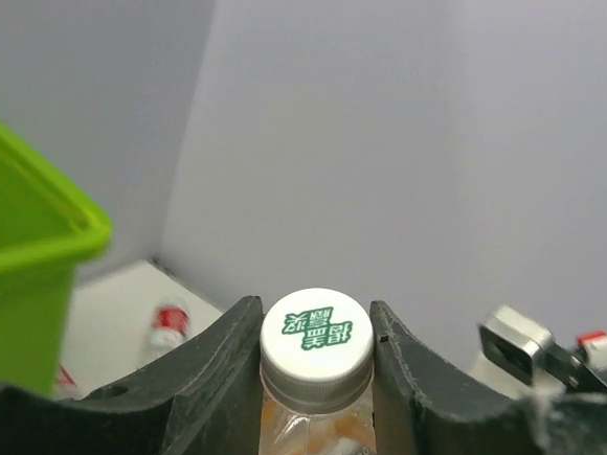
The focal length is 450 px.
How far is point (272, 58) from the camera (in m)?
0.787
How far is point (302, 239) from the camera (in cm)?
87.3
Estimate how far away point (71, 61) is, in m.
0.611
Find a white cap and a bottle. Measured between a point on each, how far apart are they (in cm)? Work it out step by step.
White cap: at (317, 324), depth ≈ 11.6 cm
Bottle: at (306, 412), depth ≈ 11.1 cm
Difference across the image ≈ 2.1 cm
Depth difference = 11.6 - 11.1 = 0.5 cm
Distance = √(difference across the image² + depth difference²) = √(2.1² + 0.5²) = 2.2 cm
